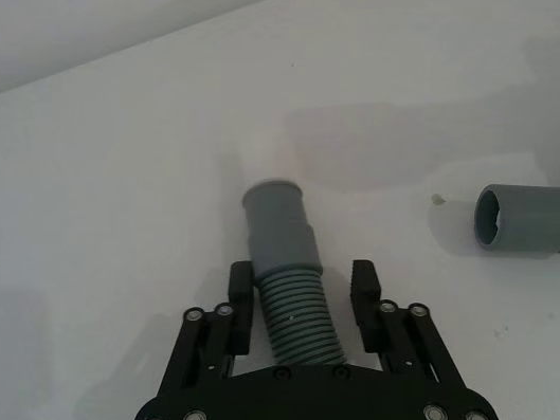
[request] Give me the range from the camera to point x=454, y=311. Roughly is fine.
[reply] 156 mm.
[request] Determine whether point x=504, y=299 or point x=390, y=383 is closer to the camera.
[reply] Looks like point x=390, y=383.
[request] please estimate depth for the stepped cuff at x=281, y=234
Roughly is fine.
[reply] Its depth is about 160 mm.
